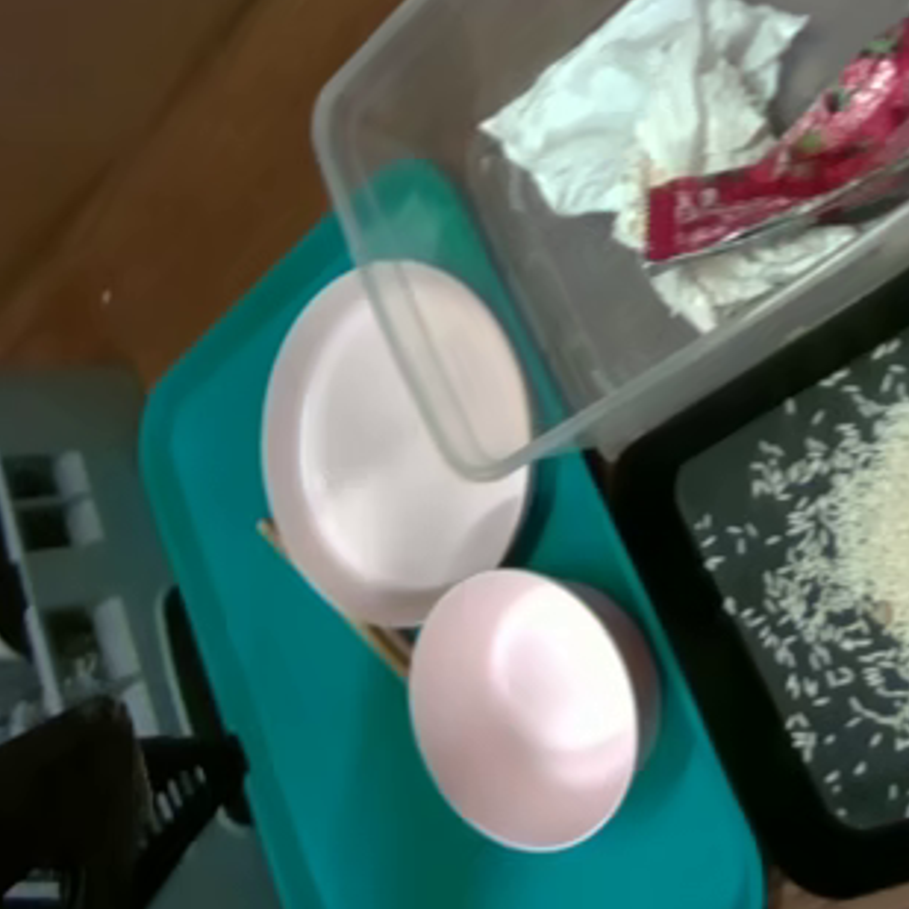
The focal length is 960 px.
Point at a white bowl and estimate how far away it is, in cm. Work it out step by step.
Position in the image: (533, 689)
Edges: (533, 575), (533, 848)
Apparent size = 848 - 575 = 273 px
Physical size ≈ 11.9 cm
Depth = focal length · physical size / apparent size = 960 · 11.9 / 273 = 41.8 cm
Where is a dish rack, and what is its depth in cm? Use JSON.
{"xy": [30, 430], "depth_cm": 57.0}
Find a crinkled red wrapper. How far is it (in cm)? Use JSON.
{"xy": [892, 125], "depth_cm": 35.0}
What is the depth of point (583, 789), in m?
0.433
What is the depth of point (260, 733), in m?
0.568
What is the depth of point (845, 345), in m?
0.376
